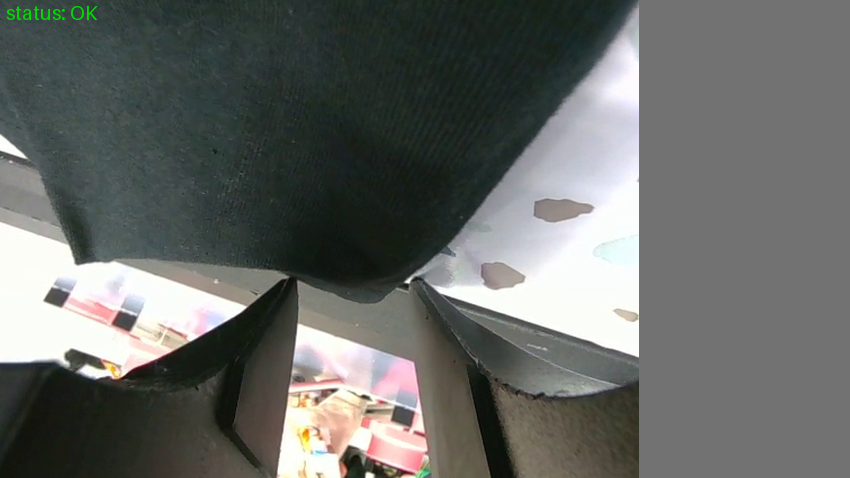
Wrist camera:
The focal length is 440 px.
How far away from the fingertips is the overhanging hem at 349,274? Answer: 1.8 in
